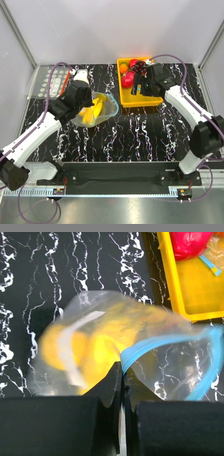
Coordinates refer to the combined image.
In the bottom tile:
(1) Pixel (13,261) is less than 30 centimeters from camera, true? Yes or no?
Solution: no
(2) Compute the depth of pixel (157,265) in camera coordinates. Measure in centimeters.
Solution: about 42.6 centimeters
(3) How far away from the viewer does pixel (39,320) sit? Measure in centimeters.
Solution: about 38.6 centimeters
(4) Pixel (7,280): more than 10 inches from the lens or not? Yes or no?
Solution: yes
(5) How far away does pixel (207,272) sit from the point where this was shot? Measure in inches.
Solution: about 17.0 inches
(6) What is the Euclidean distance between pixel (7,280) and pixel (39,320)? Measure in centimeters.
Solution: about 10.7 centimeters
